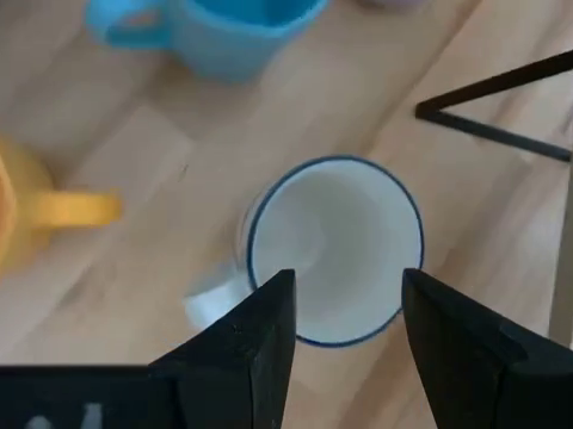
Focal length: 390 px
**Which direction on screen, down or up, brings the teal mug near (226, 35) to the handle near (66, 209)?**
down

**Horizontal direction for moving the teal mug to the handle? (left/right)**
left

**Is the handle narrow enough to fit between fingers that open to 3 cm?**
yep

